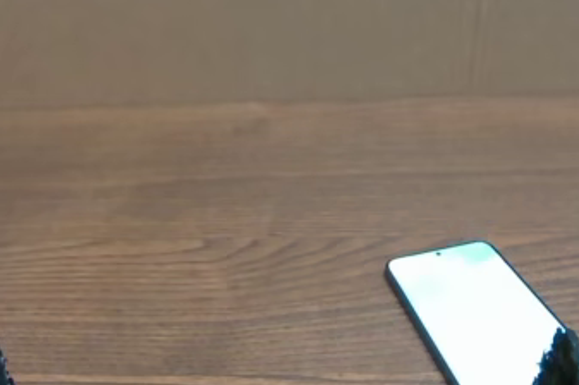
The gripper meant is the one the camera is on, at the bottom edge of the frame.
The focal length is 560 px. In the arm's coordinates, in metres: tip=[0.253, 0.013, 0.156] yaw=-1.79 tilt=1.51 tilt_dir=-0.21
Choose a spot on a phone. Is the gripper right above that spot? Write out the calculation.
Phone: at (485, 323)
Going straight down, the gripper lands: below the picture
Offset right in the picture ≈ 0.106 m
Offset up in the picture ≈ 0.162 m
Picture right, in the arm's axes = (cos(yaw), sin(yaw)) = (cos(-1.79), sin(-1.79)) = (-0.217, -0.976)
Picture up, in the arm's axes = (-sin(yaw), cos(yaw)) = (0.976, -0.217)
Move = offset right * picture right + offset up * picture up = 0.106 * (-0.217, -0.976) + 0.162 * (0.976, -0.217) = (0.135, -0.139) m
Goal = tip + move = (0.253, 0.013) + (0.135, -0.139) = (0.388, -0.126) m
Distance to move = sqrt(0.135^2 + (-0.139)^2) = 0.194 m
Lined up (within 0.02 m)? 0.194 >= 0.02, so no
